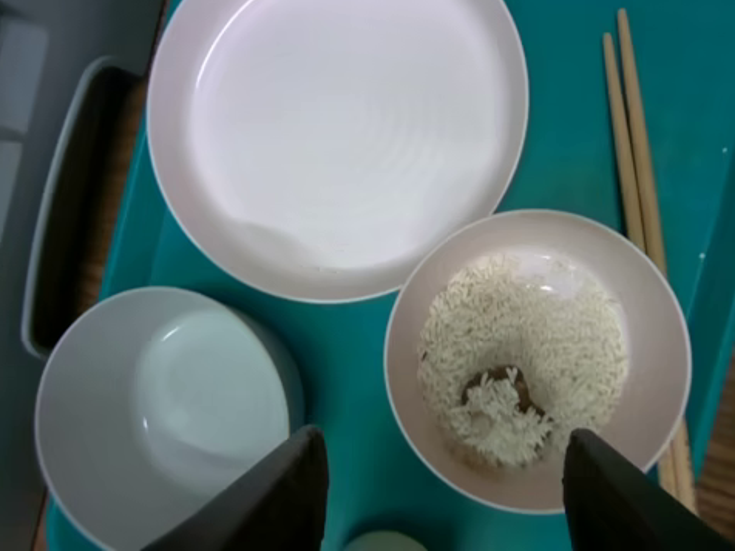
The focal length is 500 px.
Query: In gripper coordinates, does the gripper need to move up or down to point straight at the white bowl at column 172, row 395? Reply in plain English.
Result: For pointing at the white bowl at column 172, row 395, the required vertical shift in the gripper's frame is down.
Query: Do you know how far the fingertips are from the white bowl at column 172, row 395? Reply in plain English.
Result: Right now, the white bowl at column 172, row 395 is 222mm from the gripper tips.
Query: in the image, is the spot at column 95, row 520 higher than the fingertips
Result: No.
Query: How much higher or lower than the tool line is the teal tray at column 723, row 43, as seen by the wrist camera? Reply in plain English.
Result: In the eye-in-hand camera, the up/down gap between the gripper's aim and the teal tray at column 723, row 43 is 71mm up.
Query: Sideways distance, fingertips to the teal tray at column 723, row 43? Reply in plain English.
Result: Compared with the fingertips, the teal tray at column 723, row 43 sits off to the side by 132mm right.
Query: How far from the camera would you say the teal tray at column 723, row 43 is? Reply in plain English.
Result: The estimated depth of the teal tray at column 723, row 43 from the camera is 236mm.
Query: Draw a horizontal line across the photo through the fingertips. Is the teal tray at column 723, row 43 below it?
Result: No.
